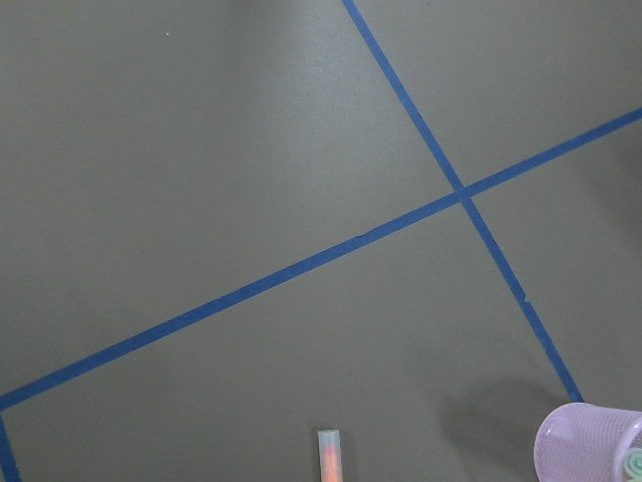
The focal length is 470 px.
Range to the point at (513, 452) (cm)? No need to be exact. Depth: 36 centimetres.
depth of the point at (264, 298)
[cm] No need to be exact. Its depth is about 37 centimetres.
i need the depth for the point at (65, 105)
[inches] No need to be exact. Somewhere near 16 inches.
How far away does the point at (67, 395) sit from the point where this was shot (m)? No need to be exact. 0.34 metres or so.
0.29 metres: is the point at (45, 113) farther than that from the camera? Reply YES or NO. YES
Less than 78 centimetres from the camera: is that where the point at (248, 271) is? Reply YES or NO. YES
